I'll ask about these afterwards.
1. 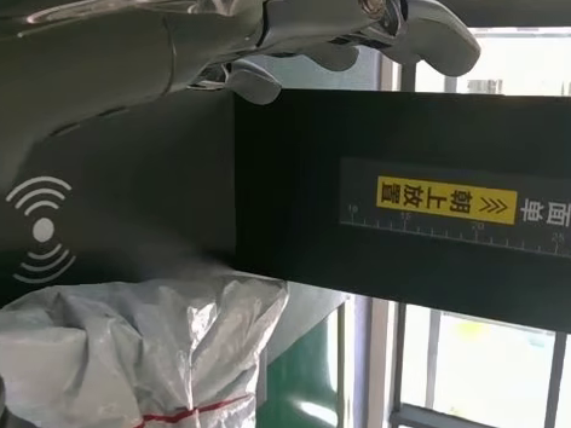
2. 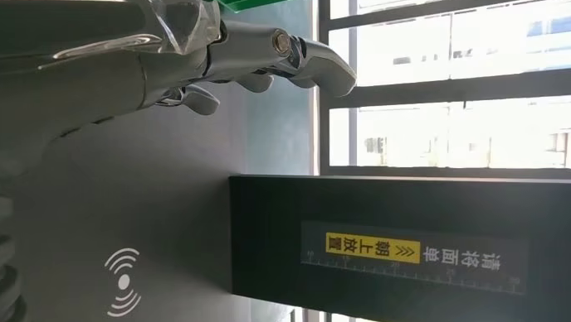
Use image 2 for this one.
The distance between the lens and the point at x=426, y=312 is 13.2 inches.
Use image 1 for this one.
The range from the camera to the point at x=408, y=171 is 13.3 inches.
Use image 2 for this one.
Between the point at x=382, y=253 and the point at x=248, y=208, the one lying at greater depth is the point at x=248, y=208.
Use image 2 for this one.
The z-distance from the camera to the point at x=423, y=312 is 13.3 inches.
